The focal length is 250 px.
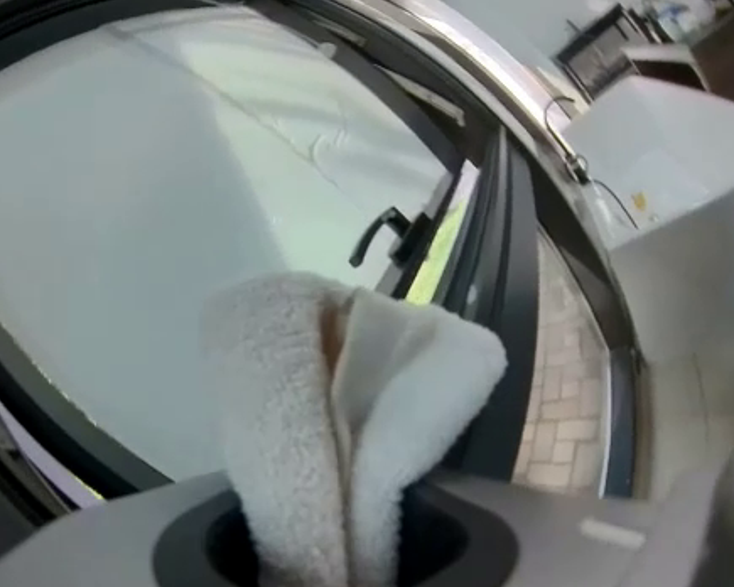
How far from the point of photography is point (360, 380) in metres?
0.085

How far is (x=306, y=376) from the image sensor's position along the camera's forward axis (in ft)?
0.233

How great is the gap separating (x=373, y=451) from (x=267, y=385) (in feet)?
0.131

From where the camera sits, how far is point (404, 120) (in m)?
0.573

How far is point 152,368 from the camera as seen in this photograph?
136 mm

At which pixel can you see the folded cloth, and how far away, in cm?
[345, 464], 6.8 cm

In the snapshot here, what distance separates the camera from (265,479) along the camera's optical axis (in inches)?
2.21

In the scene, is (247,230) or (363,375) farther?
(247,230)

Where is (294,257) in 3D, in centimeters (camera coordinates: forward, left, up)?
(24.6, 7.1, 3.7)

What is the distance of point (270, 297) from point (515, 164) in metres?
0.488

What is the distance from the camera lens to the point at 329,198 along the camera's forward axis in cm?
30.9

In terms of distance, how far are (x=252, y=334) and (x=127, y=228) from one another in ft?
0.630

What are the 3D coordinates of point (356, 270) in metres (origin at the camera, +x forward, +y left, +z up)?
(0.286, 0.011, 0.026)

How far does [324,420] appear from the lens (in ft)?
0.225

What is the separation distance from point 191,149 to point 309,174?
0.140 metres

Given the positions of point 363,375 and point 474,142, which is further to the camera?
point 474,142

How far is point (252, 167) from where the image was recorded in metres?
0.254

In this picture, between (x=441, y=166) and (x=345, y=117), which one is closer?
(x=345, y=117)
